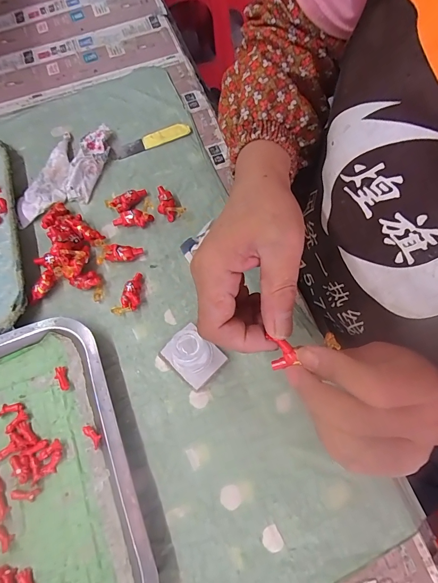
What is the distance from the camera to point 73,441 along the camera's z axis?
30.0 centimetres

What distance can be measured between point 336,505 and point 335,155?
0.272 m

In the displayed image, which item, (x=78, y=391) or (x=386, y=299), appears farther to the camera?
(x=78, y=391)

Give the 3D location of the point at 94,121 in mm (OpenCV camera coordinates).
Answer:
(-157, -216, 439)

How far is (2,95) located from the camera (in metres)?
0.468

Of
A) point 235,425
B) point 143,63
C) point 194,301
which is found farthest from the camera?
point 143,63

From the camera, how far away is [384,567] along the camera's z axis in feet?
0.857

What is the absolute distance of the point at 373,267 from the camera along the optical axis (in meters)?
0.275

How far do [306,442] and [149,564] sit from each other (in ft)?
0.490

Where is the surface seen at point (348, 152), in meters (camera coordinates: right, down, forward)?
(0.091, -0.097, 0.243)

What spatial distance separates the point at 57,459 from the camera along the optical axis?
292mm

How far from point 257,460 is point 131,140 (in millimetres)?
382

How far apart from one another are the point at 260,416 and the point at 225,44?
1.444 meters

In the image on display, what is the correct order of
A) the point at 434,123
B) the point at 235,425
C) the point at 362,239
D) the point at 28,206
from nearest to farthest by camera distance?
the point at 434,123
the point at 362,239
the point at 235,425
the point at 28,206

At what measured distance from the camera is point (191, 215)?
388 millimetres

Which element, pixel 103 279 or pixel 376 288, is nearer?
pixel 376 288

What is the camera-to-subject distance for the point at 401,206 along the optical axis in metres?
0.239

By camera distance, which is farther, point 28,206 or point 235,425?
point 28,206

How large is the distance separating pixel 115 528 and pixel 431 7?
399 mm

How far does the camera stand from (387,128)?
216mm

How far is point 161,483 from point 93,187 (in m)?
0.319

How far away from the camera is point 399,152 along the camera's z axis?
220 millimetres

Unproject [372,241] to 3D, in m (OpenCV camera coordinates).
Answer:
(0.118, -0.039, 0.266)
